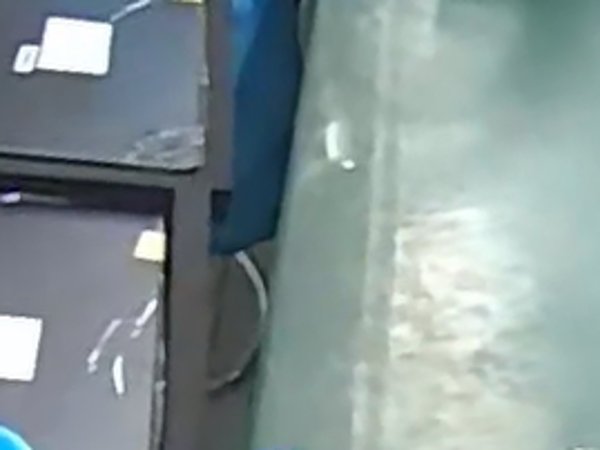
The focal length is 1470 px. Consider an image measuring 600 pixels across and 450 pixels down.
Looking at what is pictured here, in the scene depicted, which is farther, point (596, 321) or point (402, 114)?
point (402, 114)

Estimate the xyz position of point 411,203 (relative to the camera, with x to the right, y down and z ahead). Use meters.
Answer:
(0.052, -0.010, 0.692)

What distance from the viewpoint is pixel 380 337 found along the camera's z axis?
0.615m

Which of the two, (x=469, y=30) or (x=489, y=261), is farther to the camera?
(x=469, y=30)

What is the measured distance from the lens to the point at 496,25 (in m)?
0.851

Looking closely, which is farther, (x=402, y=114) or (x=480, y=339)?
(x=402, y=114)

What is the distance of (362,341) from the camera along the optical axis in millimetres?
611

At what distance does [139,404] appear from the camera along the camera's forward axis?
705mm

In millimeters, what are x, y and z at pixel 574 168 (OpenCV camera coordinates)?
(136, -28, 740)

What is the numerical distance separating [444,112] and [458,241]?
4.81 inches

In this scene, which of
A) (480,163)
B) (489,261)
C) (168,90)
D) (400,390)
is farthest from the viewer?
(168,90)

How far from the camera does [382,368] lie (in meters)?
0.602

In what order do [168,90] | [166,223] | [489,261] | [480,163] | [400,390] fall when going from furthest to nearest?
[168,90] > [166,223] > [480,163] > [489,261] > [400,390]

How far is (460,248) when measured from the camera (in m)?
0.665

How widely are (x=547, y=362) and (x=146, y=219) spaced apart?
10.82 inches

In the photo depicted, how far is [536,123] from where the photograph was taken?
0.776 meters

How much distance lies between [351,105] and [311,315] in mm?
166

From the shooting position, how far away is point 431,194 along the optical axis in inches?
27.57

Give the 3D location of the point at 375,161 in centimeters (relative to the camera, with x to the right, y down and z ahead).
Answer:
(3.7, -3.1, 71.5)

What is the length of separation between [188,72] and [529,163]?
0.260 meters

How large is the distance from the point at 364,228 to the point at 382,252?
20 mm

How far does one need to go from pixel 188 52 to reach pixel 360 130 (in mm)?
241

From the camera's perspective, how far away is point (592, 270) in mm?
664
